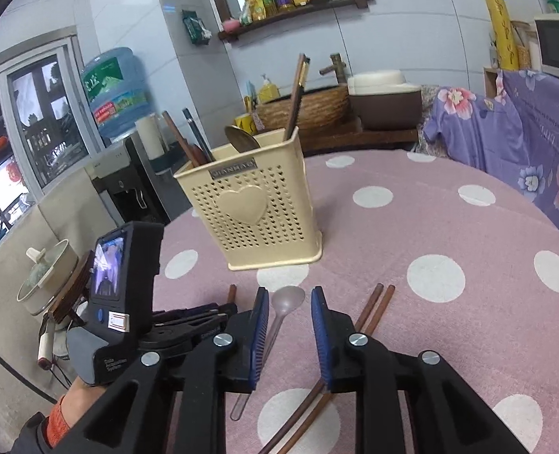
[request] Which is nearest the camera out of the surface at column 473, row 374 and the surface at column 269, row 332?
(1) the surface at column 473, row 374
(2) the surface at column 269, row 332
[reply] (1) the surface at column 473, row 374
[request] Which is nearest the camera out of the surface at column 411, row 373 and the surface at column 119, row 83?
(1) the surface at column 119, row 83
(2) the surface at column 411, row 373
[reply] (2) the surface at column 411, row 373
[request] Which is nearest the camera out of the surface at column 276, row 257 and the surface at column 266, row 199?
(1) the surface at column 266, row 199
(2) the surface at column 276, row 257
[reply] (1) the surface at column 266, row 199
[request] What depth does the camera see the surface at column 401, row 177 at?
(1) 401 millimetres
(2) 836 millimetres
(3) 1745 millimetres
(4) 3642 millimetres
[reply] (1) 401 millimetres
[request] Give the 3D distance separating the surface at column 119, row 83 and the surface at column 269, row 332.
(1) 471 millimetres
(2) 1021 millimetres
[reply] (2) 1021 millimetres
